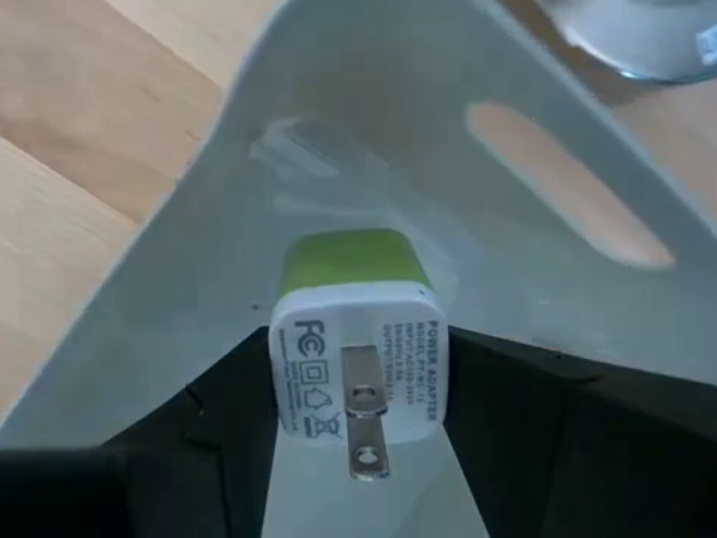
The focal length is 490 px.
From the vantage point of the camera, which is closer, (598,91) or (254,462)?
(254,462)

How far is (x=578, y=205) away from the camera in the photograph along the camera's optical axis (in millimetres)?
174

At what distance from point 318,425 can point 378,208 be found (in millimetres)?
77

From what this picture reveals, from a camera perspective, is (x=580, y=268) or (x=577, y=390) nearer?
(x=577, y=390)

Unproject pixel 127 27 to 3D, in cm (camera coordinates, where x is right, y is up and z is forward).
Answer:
(-6.5, 6.9, 13.1)

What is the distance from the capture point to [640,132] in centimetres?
18.8

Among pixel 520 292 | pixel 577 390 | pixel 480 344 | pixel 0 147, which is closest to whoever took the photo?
pixel 577 390

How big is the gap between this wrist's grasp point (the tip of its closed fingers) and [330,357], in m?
0.020

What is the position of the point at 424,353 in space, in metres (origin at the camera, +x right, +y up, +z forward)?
(0.012, -0.016, 0.092)

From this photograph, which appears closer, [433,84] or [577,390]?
[577,390]

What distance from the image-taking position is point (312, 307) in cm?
8.7

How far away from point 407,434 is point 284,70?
10.5cm

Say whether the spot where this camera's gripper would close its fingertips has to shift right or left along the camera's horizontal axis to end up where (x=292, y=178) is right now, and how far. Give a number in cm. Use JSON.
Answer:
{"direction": "left", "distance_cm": 2.0}

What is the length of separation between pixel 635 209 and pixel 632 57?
0.059 m

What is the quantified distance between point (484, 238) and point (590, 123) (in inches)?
2.27

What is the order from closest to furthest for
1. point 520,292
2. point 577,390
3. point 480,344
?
point 577,390
point 480,344
point 520,292

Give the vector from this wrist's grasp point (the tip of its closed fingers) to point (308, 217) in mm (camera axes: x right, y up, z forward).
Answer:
(-16, 33, 36)

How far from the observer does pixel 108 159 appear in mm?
134

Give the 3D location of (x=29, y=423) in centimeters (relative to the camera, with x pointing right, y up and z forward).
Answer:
(-9.7, -4.6, 13.4)

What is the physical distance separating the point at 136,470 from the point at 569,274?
163mm

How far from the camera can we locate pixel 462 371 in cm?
8.9

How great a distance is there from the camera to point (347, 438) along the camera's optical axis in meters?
0.092

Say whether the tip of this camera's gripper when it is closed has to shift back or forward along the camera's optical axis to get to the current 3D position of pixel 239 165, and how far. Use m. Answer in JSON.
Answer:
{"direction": "forward", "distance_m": 0.029}

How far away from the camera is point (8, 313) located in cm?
13.2

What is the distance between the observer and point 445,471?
0.171 meters

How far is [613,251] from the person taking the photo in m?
0.181

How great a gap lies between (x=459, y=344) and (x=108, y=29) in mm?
126
